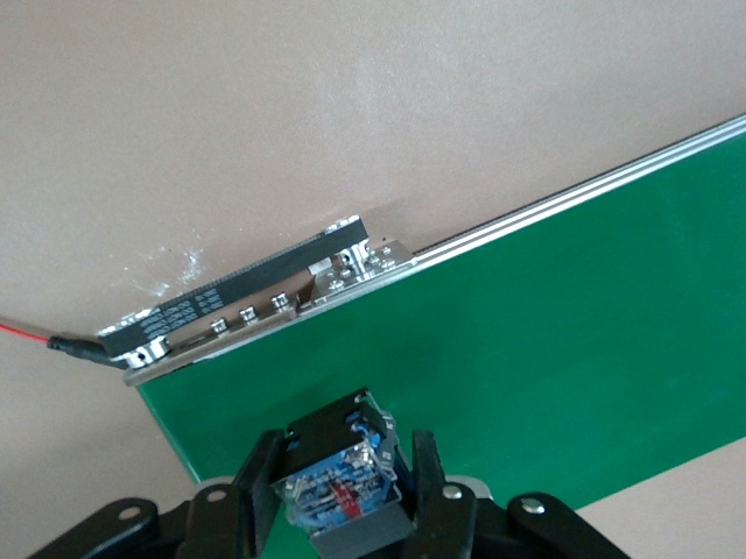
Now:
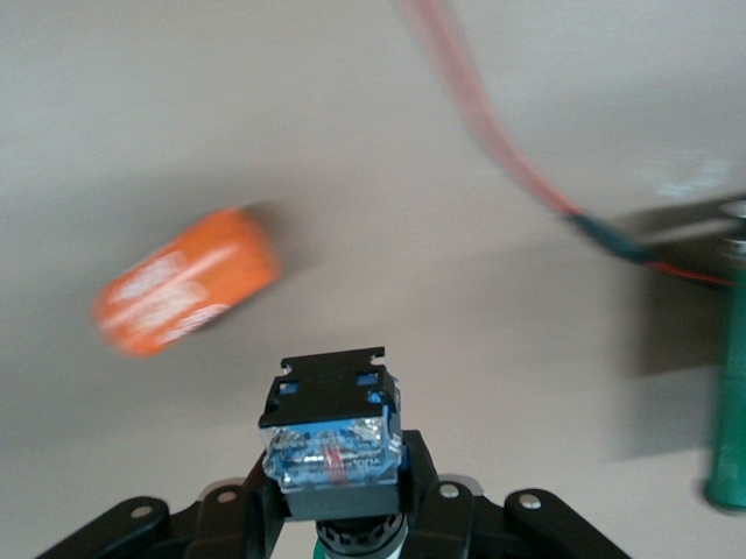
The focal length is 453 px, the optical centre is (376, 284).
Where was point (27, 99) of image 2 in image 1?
out of view
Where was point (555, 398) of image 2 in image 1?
hidden
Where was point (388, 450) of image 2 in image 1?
moved
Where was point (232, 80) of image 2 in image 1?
out of view
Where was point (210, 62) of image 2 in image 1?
out of view
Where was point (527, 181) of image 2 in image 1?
out of view
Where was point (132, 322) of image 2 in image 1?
out of view
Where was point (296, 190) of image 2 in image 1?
out of view
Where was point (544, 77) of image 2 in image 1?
out of view
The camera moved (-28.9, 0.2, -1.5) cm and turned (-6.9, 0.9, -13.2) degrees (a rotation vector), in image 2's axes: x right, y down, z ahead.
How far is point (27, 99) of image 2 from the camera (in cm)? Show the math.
In image 1: out of view, so can't triangulate
Depth ≈ 22.3 cm
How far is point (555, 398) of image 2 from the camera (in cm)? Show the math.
In image 1: hidden, so can't triangulate
Depth ≈ 30.6 cm
